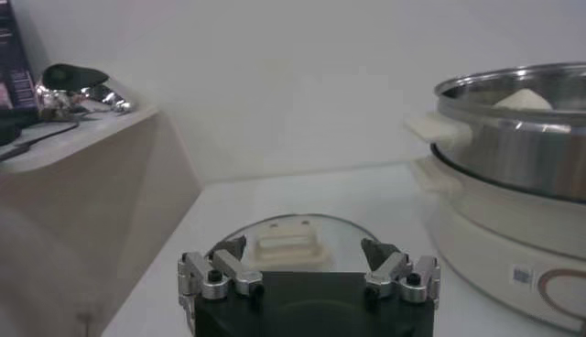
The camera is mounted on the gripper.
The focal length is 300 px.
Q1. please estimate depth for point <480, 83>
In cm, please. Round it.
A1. Around 42 cm.

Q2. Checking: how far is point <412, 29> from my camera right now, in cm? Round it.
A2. Looks like 59 cm.

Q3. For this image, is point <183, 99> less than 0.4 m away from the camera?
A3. nope

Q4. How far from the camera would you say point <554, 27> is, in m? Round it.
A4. 0.56 m from the camera.

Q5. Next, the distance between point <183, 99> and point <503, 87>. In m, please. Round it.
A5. They're about 0.60 m apart.

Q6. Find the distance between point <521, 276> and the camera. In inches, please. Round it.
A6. It's roughly 12 in from the lens.

